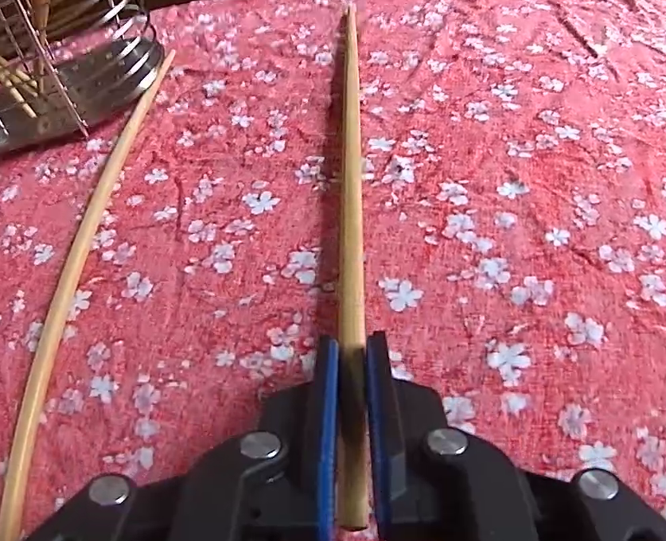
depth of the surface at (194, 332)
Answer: 14.6 centimetres.
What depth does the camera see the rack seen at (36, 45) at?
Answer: 17.6 centimetres.
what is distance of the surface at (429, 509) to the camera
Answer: 6.7 centimetres.
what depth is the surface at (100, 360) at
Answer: 14.3 centimetres.
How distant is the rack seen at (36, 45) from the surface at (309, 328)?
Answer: 17.8 centimetres.
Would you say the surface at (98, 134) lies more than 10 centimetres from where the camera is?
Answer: Yes.
